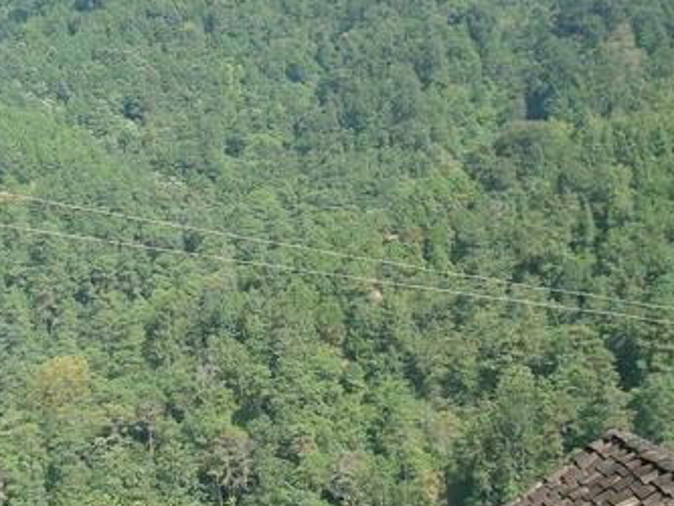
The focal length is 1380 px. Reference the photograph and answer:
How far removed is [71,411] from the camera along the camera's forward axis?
223ft

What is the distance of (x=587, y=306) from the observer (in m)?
71.5

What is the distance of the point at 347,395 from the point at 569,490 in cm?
5709

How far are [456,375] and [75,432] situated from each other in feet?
63.3

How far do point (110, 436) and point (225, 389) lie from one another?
6537 millimetres

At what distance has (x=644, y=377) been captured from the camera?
62.4m

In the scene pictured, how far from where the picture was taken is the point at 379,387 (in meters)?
70.5

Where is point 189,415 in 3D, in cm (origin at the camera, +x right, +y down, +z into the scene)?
(-733, 809, 6807)

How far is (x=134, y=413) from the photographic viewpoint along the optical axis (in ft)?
223

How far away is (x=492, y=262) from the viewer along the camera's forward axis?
80501mm

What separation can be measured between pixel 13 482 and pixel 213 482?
9.25m

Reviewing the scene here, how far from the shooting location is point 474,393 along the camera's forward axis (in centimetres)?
6930

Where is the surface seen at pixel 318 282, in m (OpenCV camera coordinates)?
(-1.06, 1.70, 78.90)

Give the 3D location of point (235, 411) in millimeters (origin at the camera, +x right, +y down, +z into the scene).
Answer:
(-5081, 7982, 68964)

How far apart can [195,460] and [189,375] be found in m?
8.65

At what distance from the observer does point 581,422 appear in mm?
60988

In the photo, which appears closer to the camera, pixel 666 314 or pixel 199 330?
pixel 666 314

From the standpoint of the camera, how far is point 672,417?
57.5 m

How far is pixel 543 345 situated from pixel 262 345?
14.7m
